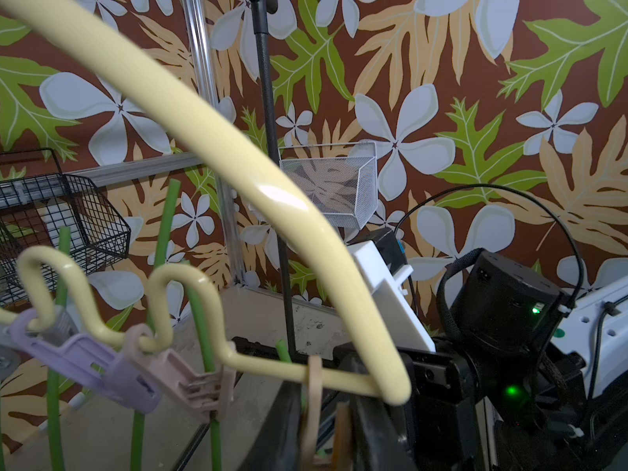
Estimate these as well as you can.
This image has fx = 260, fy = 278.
[request] What is the depth value of the surface at (124, 313)? A rough figure will do.
[reply] Its depth is about 62 cm.
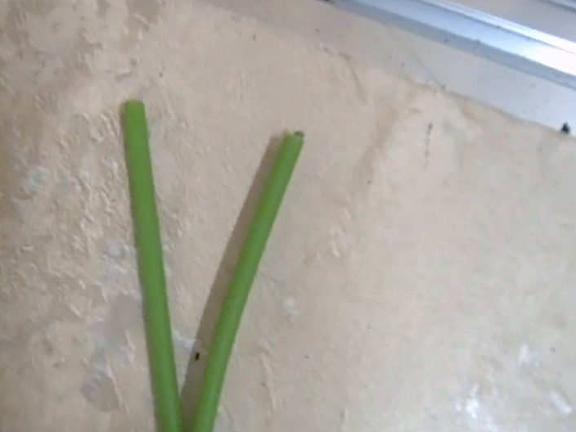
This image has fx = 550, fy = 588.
[request] What is the depth value of the surface at (282, 209)? A rough figure will do.
[reply] Its depth is about 13 cm.
